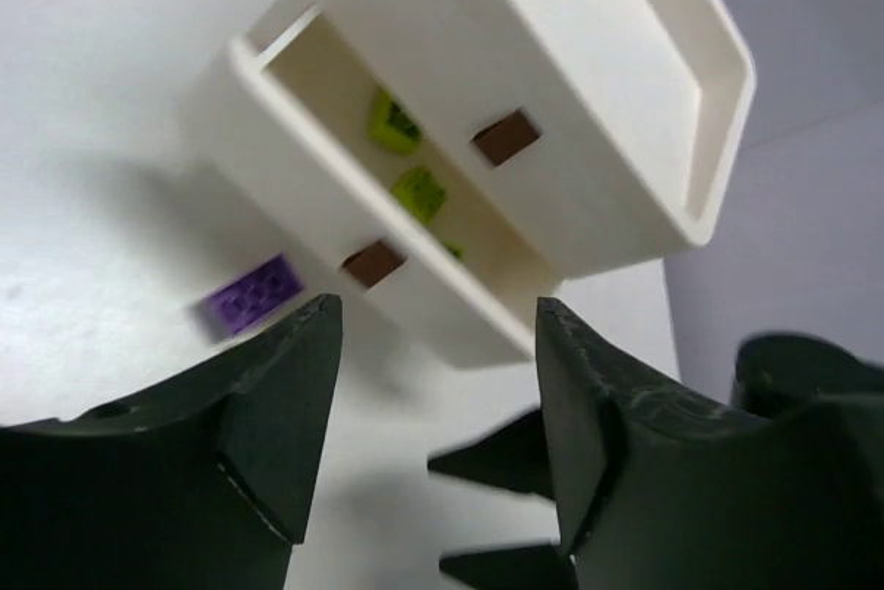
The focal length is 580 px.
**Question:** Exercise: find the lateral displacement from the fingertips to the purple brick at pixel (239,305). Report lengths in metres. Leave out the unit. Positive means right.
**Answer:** -0.14

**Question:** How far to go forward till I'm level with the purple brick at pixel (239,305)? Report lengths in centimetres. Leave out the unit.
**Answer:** 13

